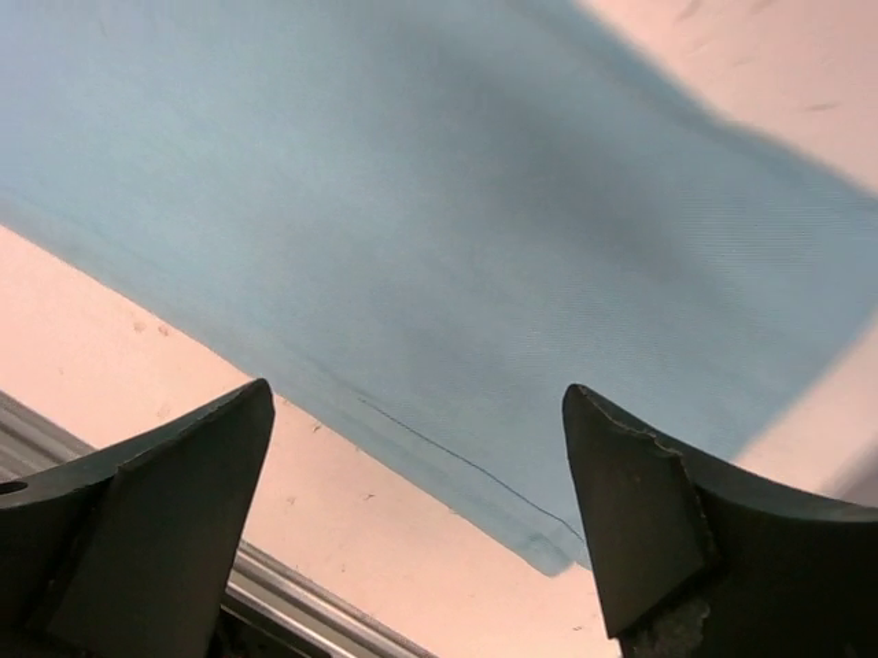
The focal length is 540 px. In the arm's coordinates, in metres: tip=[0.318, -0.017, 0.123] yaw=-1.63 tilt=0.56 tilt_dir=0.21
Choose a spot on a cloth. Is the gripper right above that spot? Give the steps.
Cloth: at (431, 215)
Spot straight below the gripper: (467, 290)
Offset right in the picture: about -0.017 m
Offset up in the picture: about 0.034 m
Picture right, in the arm's axes = (cos(yaw), sin(yaw)) = (cos(-1.63), sin(-1.63)) = (-0.059, -0.998)
Picture up, in the arm's axes = (-sin(yaw), cos(yaw)) = (0.998, -0.059)
Move = offset right * picture right + offset up * picture up = -0.017 * (-0.059, -0.998) + 0.034 * (0.998, -0.059) = (0.035, 0.015) m
Target = tip + move = (0.318, -0.017) + (0.035, 0.015) = (0.353, -0.002) m
Length of the move = sqrt(0.035^2 + 0.015^2) = 0.038 m
Lined up (within 0.02 m)? 0.038 >= 0.02, so no
